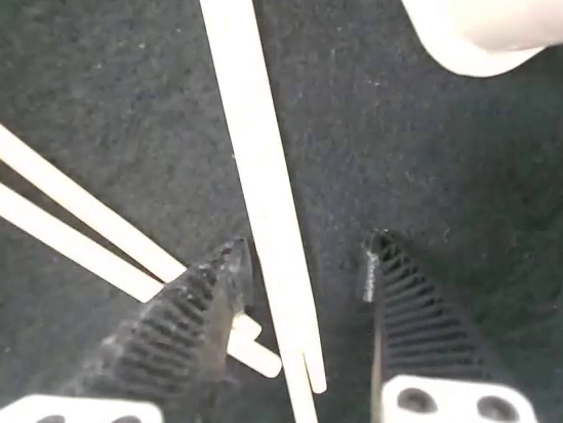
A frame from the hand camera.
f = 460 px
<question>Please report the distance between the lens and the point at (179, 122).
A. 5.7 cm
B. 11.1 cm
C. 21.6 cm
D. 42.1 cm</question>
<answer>B</answer>
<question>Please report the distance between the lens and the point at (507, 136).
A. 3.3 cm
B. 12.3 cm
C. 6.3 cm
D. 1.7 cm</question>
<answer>B</answer>
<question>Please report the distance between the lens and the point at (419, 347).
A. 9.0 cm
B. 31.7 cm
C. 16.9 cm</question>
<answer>A</answer>
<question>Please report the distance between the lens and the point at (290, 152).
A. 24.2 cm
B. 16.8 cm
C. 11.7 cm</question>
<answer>C</answer>
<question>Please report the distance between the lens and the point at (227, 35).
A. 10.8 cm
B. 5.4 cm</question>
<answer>A</answer>
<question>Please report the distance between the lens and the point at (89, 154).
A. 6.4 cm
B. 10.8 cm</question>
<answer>B</answer>
